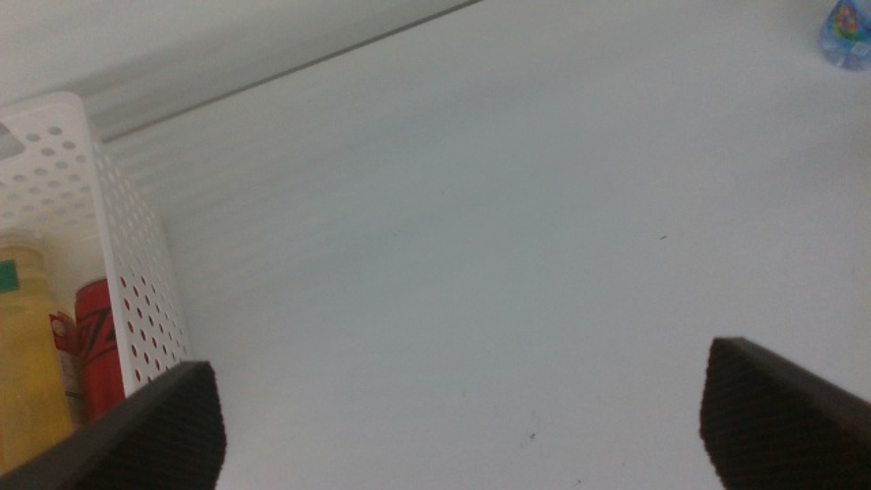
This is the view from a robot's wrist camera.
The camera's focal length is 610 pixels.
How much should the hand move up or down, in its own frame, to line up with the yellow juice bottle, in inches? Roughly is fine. 7 down
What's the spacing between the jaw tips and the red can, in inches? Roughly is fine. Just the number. 15
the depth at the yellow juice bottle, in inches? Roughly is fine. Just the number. 16
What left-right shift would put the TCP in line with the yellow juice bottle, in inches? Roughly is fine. 11 left
